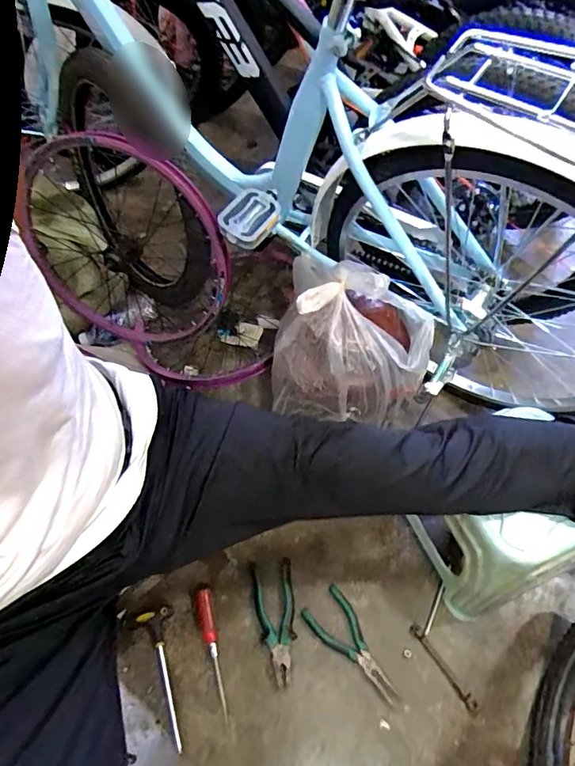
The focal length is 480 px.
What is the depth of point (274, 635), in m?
0.809
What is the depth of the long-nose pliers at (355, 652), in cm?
80.4
